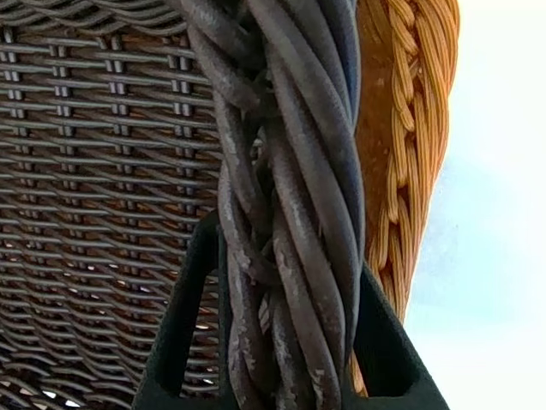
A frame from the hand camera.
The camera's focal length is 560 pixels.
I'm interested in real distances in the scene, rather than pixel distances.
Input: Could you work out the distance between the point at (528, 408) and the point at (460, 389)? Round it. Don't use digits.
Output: Five centimetres.
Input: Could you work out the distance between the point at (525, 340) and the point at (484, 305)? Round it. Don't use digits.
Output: Four centimetres.
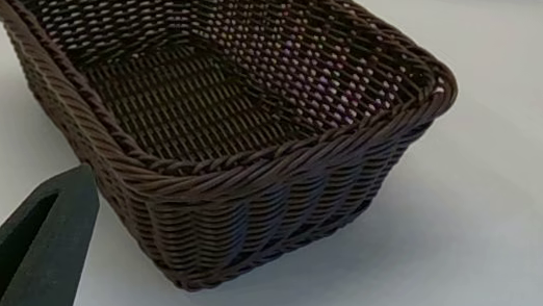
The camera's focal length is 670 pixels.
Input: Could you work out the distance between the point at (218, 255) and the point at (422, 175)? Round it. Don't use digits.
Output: Twenty centimetres.
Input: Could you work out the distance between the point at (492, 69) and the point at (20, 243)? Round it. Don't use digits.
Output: Sixty-two centimetres.
